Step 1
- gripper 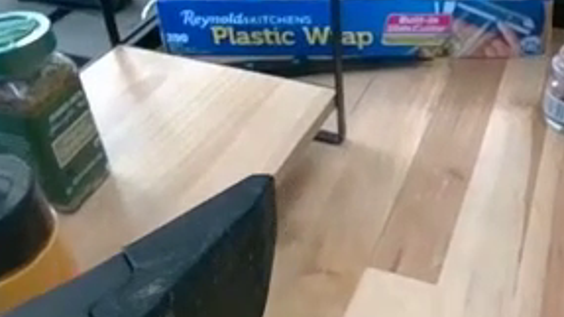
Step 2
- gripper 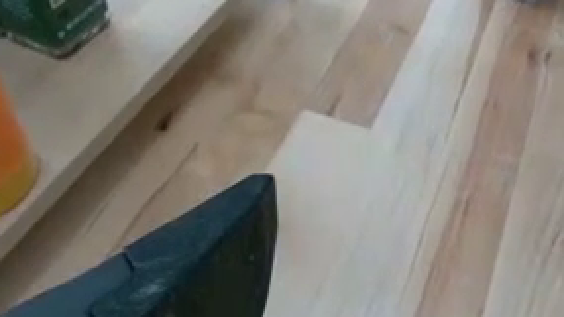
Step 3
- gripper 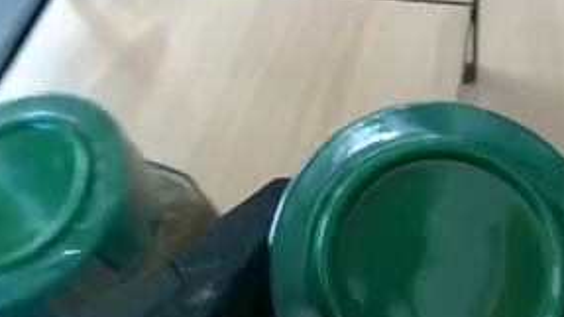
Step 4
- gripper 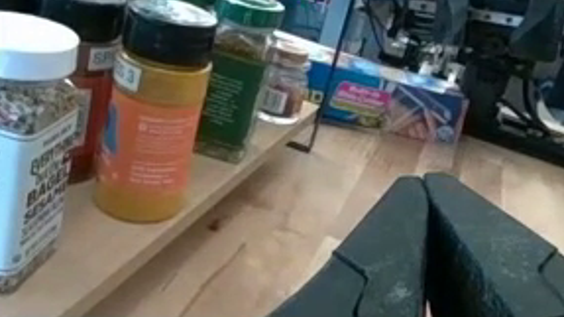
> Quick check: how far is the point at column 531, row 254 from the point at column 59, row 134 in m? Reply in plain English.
The distance is about 0.243m.
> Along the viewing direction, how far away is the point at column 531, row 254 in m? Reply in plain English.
Maybe 0.072m.
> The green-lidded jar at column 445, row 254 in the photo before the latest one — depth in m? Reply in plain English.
About 0.079m from the camera.
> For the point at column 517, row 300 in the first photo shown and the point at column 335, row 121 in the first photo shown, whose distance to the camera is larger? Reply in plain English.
The farther one is the point at column 335, row 121 in the first photo shown.
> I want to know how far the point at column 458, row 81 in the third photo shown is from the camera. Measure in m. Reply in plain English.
The depth is 0.237m.
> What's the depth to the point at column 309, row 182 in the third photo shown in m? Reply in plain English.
Maybe 0.087m.
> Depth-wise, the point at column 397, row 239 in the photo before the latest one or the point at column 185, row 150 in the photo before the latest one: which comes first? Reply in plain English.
Pretty sure it's the point at column 397, row 239 in the photo before the latest one.
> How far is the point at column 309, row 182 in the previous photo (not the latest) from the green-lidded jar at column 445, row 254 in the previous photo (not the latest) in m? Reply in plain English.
The distance is about 0.020m.
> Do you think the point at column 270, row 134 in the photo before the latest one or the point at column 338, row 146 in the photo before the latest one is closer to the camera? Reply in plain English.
The point at column 338, row 146 in the photo before the latest one is nearer.
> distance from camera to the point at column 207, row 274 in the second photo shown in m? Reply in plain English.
Roughly 0.078m from the viewpoint.
